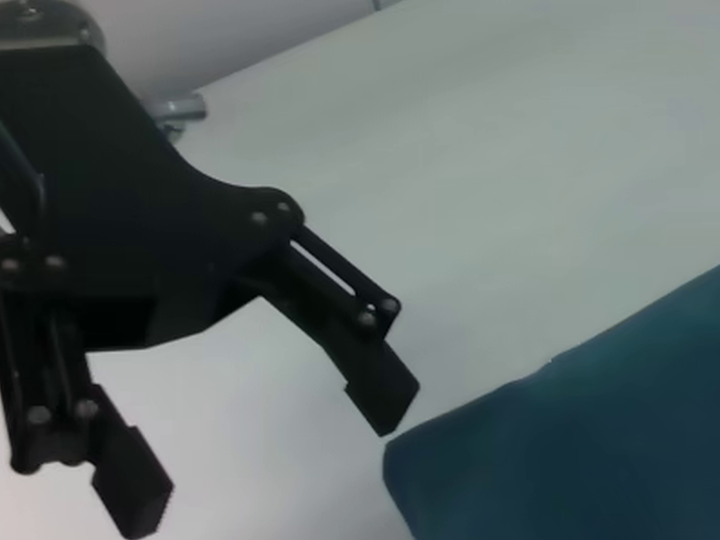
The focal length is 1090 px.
(1) Please tell me the depth of the point at (262,220) as seen from the camera. I need it in inches.
Solution: About 12.0 inches.
(2) Figure out whether the point at (496,69) or the point at (349,339) is nearer the camera.
Solution: The point at (349,339).
(3) If I'm looking through this camera, how far away is the point at (55,482)? I need it in inches.
Solution: About 19.6 inches.
(4) i need the depth for the point at (138,412)
I need it in inches.
Solution: About 20.4 inches.
